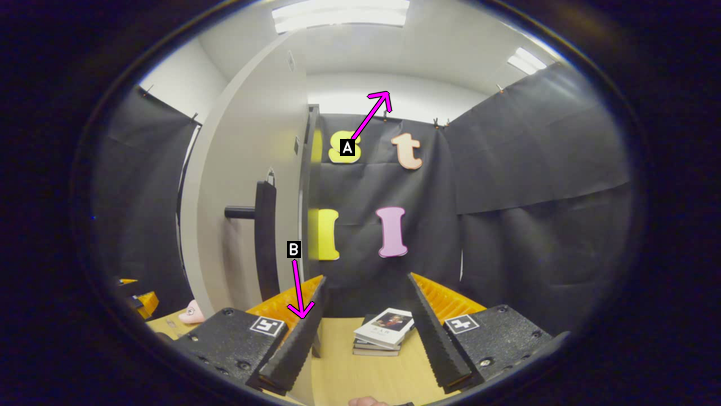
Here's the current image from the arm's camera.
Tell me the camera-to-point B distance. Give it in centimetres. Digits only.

8.5

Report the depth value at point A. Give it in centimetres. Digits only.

121.5

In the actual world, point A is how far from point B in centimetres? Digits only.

162.7

